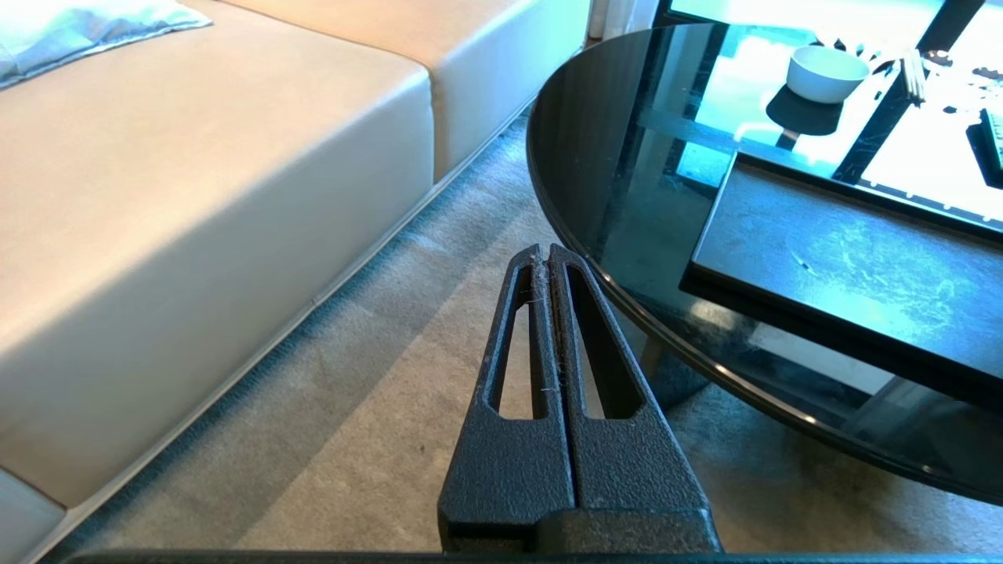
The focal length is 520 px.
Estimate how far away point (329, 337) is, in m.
1.019
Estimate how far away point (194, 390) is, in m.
0.711
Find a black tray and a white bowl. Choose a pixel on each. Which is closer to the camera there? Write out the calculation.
Black tray: pixel (858, 269), depth ≈ 54.9 cm
White bowl: pixel (827, 73), depth ≈ 83.9 cm
Compare the depths: 54.9 < 83.9
Answer: black tray
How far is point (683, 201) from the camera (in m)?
0.632
